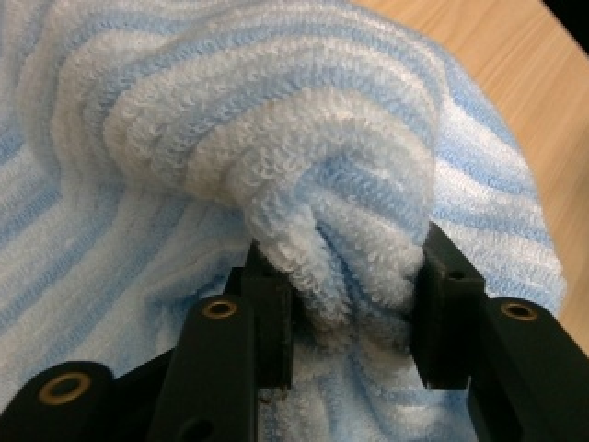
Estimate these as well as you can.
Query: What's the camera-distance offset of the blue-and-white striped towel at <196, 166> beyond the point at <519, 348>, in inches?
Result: 1.0 in
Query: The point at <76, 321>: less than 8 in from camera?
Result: yes
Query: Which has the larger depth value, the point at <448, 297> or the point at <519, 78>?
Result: the point at <519, 78>
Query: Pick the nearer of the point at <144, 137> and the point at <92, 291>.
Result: the point at <144, 137>
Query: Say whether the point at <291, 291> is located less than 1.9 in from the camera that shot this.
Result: no
